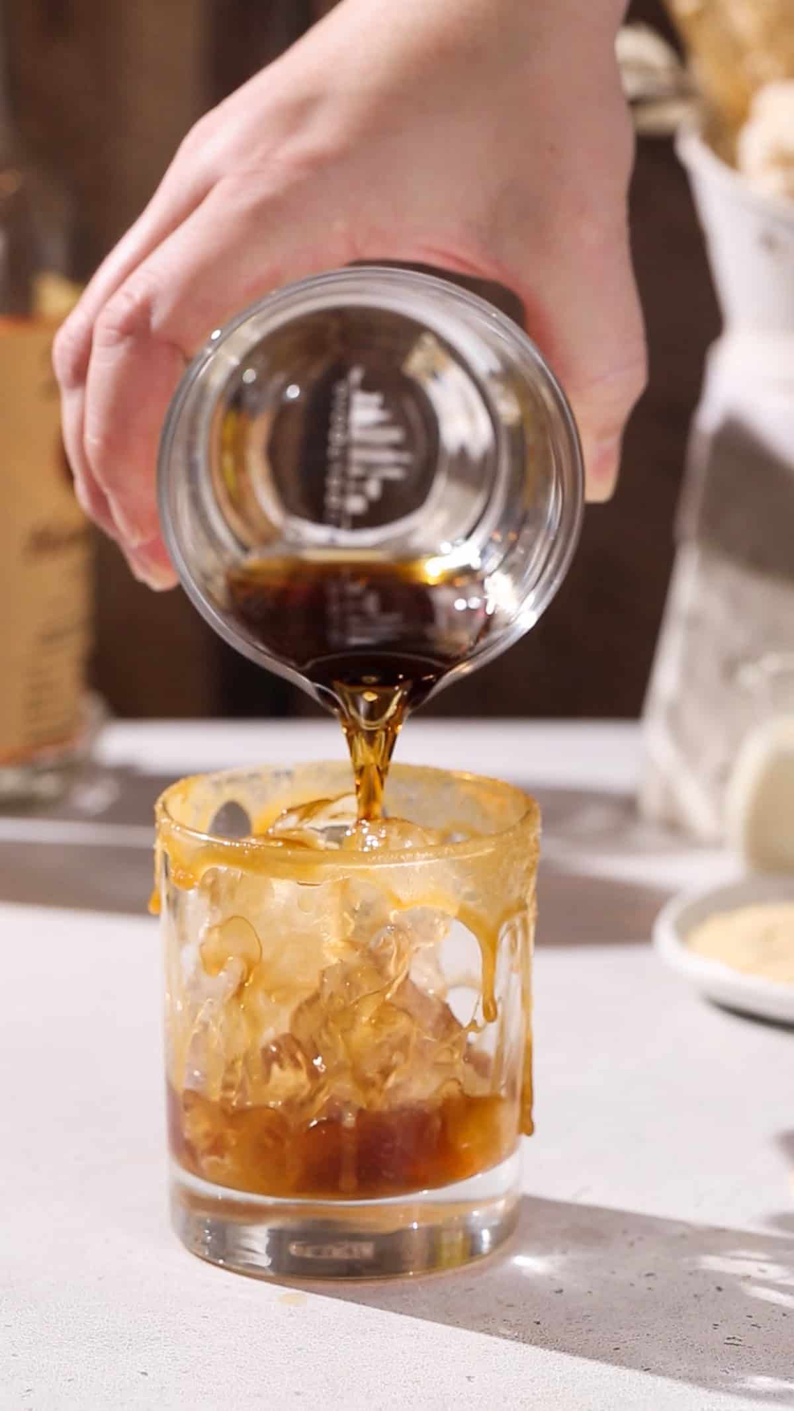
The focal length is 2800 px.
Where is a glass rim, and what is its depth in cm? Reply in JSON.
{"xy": [339, 855], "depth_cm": 53.5}
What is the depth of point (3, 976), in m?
0.726
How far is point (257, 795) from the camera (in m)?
0.599
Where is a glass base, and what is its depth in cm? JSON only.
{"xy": [346, 1228], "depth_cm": 54.8}
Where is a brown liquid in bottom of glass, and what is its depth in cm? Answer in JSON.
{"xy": [340, 1146], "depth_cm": 54.1}
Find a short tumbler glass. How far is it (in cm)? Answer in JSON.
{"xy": [347, 1022], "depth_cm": 54.0}
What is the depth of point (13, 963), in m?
0.737
